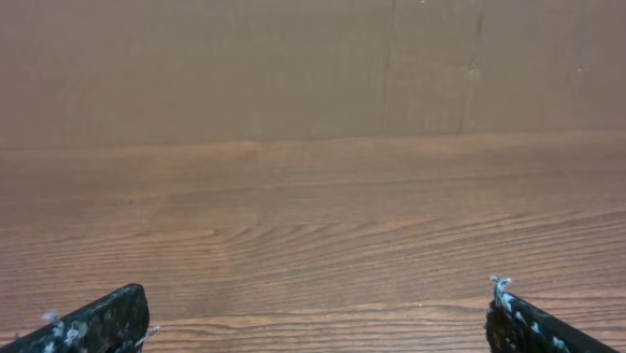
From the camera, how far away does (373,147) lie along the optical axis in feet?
1.921

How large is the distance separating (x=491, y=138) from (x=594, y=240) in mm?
280

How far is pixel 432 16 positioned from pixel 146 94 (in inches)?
18.90

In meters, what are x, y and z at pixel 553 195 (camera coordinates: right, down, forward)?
(0.315, 0.025, 0.445)

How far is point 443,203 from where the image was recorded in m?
0.437

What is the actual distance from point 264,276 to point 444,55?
0.467 metres

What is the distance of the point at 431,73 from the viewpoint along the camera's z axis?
59.1cm

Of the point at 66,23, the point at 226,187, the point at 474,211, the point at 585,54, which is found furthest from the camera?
the point at 585,54

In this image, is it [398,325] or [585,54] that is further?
[585,54]

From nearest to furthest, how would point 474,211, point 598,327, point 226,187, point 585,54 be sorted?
1. point 598,327
2. point 474,211
3. point 226,187
4. point 585,54

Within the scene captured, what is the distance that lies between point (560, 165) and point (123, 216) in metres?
0.620

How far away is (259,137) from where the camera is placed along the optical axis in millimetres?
628

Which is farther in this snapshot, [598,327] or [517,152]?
[517,152]

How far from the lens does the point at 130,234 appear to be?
15.74 inches

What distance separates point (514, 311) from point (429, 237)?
312mm

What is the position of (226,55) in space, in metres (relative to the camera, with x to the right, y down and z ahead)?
(-0.137, -0.192, 0.562)

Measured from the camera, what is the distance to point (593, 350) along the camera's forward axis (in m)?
0.060

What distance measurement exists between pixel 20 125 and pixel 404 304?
0.675 m

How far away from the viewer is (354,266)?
1.133 ft

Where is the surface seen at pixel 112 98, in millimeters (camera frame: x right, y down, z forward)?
(-330, -128, 584)

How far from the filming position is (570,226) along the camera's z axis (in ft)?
1.273

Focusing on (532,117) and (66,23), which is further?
(532,117)

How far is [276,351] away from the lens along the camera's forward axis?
0.267 meters
